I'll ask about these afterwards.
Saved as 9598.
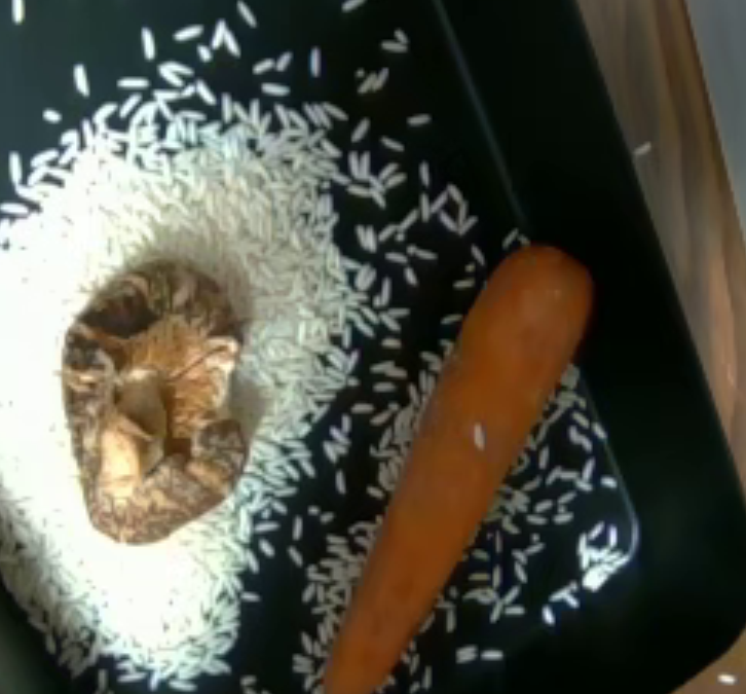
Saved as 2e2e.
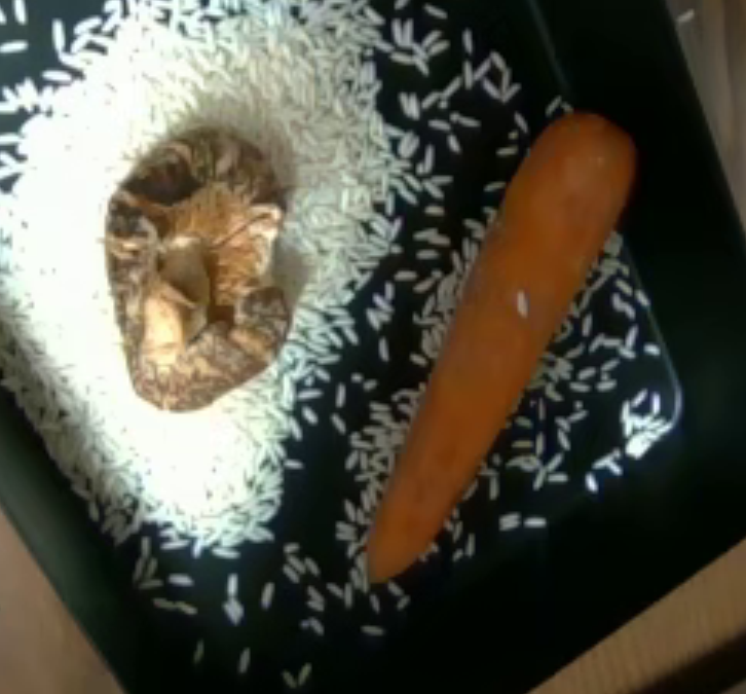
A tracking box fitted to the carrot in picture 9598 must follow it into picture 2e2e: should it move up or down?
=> up
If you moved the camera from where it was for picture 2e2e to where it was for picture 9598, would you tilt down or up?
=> up
